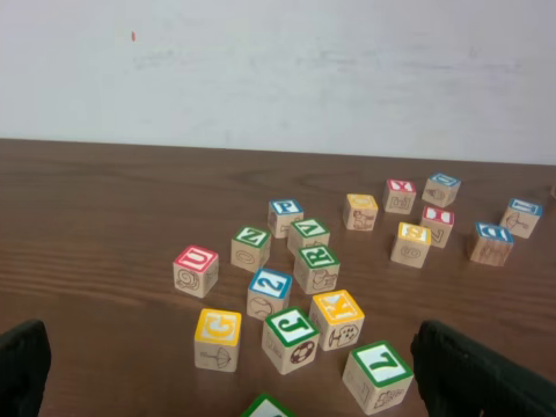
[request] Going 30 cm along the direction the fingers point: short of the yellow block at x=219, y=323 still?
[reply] nope
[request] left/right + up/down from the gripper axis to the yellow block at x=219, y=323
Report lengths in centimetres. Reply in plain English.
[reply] The in-plane displacement from the gripper axis to the yellow block at x=219, y=323 amounts to 0.6 cm left and 11.9 cm down.
